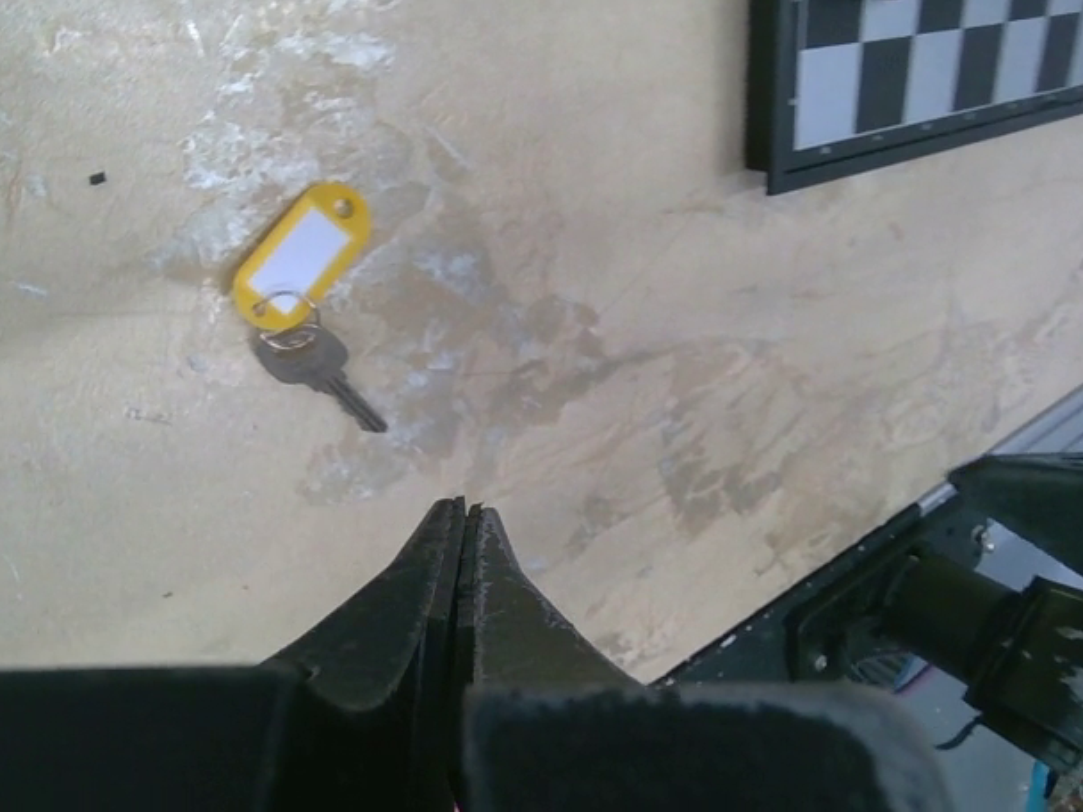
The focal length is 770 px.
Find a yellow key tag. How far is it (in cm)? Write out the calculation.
Pixel: (303, 255)
Edges: (250, 321), (356, 191)
Size in pixels = sqrt((356 - 250)^2 + (321 - 191)^2) = 168 px
Real size ≈ 4.9 cm
Distance from the camera = focal length * real size / size in pixels = 770 * 4.9 / 168 = 22.5 cm
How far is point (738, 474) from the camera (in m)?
0.38
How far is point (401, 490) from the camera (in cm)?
26.9
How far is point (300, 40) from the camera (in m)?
0.21
